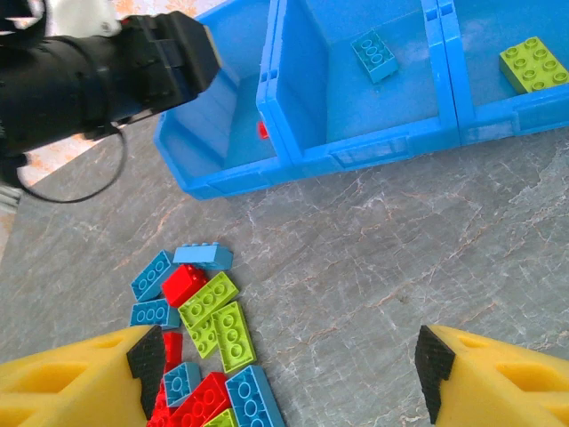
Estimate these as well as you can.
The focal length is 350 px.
Give me the direct distance from the lime green studded brick at (532, 61) to the spot at (485, 265). Roughly is fine. -> 7 inches.
Can you tell if the spot at (485, 265) is closer to the camera than the spot at (252, 224)? Answer yes or no. -> Yes.
What distance is the lime green studded brick at (532, 61) from the camera at? Roughly is fine. -> 12 inches.
For the spot at (291, 314) and the spot at (50, 111), whose distance to the camera is larger? -> The spot at (291, 314).
From the camera's viewpoint, is the spot at (238, 298) closer in than the spot at (28, 36)? Answer yes or no. -> No.
